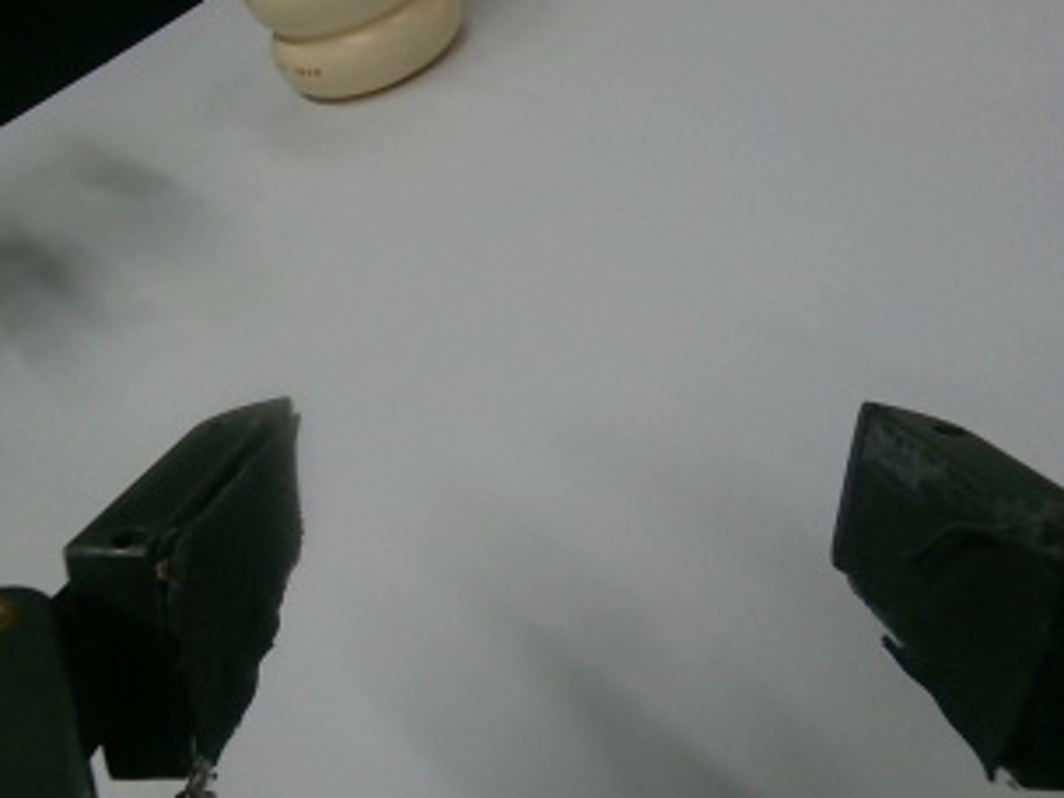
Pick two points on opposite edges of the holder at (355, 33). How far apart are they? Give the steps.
Real span ≈ 8.9 cm
Opposite edges: (271, 47), (449, 47)
Span in pixels = 449 - 271 = 178 px
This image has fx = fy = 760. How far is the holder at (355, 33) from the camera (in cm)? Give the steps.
Distance = focal length * real span / span in pixels = 760 * 8.9 / 178 = 38.0 cm
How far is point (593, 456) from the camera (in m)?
0.207
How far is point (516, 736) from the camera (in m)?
0.166
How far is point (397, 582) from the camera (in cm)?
20.0
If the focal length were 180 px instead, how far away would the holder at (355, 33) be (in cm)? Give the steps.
Distance = focal length * real span / span in pixels = 180 * 8.9 / 178 = 9.0 cm
